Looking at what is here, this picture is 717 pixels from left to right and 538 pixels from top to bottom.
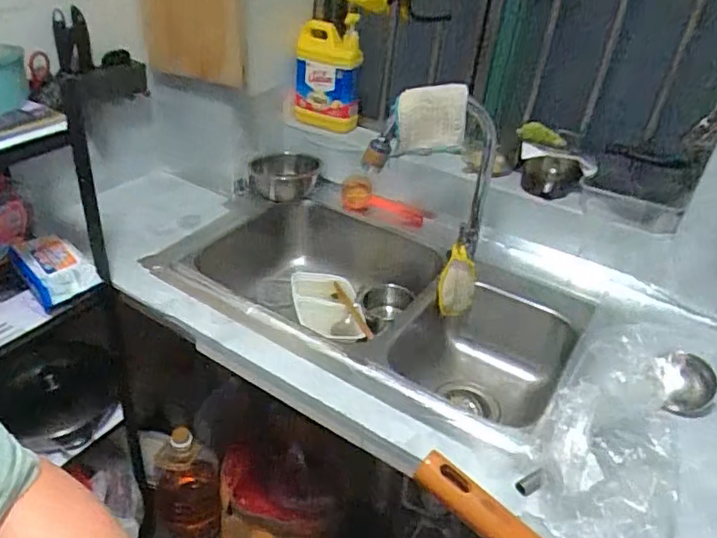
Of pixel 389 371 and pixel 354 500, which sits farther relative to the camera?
pixel 354 500

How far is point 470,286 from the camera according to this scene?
1.077 meters

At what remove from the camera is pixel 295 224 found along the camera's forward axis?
4.438ft

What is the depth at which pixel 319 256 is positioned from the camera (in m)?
1.400

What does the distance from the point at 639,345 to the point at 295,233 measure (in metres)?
0.824

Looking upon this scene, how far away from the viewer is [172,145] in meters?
1.354

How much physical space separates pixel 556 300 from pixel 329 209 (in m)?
0.514

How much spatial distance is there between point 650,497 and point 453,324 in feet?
1.615

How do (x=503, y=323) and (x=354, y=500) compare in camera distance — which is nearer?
(x=503, y=323)

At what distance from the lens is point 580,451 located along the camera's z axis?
67.7 cm

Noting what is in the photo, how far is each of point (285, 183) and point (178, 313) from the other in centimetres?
44.6

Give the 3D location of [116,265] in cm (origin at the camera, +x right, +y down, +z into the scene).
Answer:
(-47.5, -0.7, 108.5)

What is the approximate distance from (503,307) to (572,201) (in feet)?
0.750

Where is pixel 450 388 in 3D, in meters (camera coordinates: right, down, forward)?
(0.164, 0.219, 1.090)

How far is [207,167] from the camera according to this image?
4.372 feet

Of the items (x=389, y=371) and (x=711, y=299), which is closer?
(x=389, y=371)

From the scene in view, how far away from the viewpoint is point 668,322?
1.065 metres

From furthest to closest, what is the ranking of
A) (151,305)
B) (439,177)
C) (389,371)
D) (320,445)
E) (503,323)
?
(320,445) > (439,177) > (503,323) > (151,305) > (389,371)

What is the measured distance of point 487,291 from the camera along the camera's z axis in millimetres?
1089

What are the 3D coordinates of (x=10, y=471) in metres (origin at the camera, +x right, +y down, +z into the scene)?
(-0.203, 0.118, 0.317)

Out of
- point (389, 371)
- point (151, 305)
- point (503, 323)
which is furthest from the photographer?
point (503, 323)

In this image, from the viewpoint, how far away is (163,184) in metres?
1.358

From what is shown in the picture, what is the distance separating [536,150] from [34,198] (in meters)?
0.921
